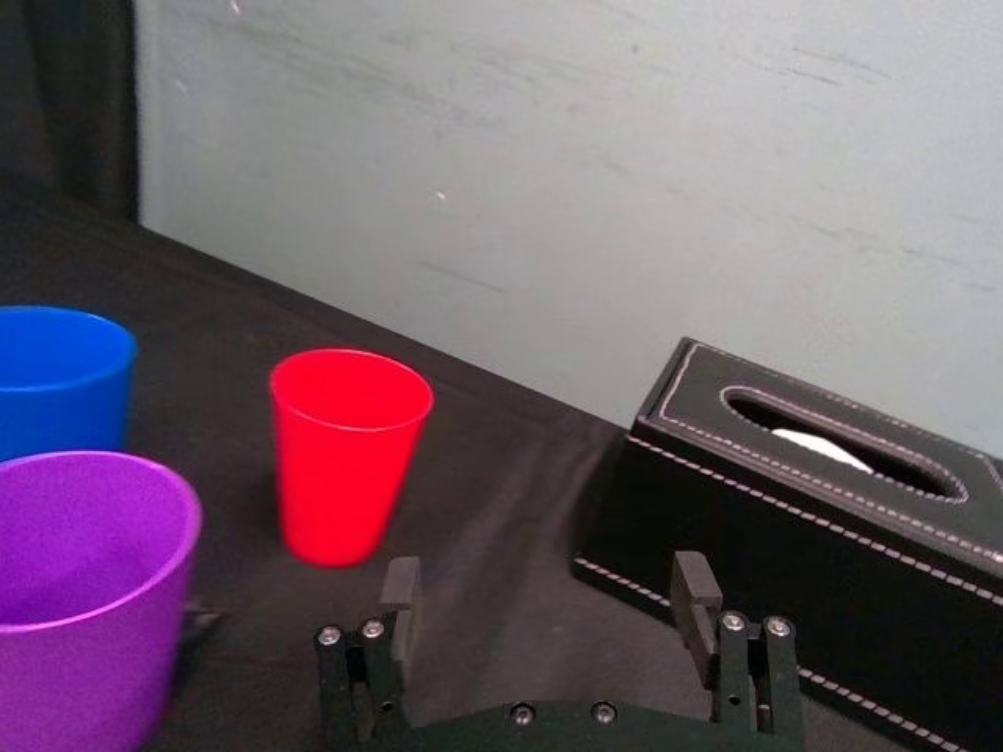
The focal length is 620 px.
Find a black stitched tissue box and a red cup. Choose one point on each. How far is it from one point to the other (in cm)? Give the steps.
Black stitched tissue box: at (815, 517), depth: about 24.5 cm
Red cup: at (347, 455), depth: about 23.2 cm
Difference across the image: about 18.5 cm
Depth difference = 24.5 - 23.2 = 1.3 cm
Straight-line distance = sqrt(difference across the image^2 + depth difference^2) = sqrt(18.5^2 + 1.3^2) = 18.5 cm
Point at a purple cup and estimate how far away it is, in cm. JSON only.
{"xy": [88, 594], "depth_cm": 20.3}
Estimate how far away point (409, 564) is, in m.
0.169
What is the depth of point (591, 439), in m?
0.422
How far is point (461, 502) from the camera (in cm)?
33.4
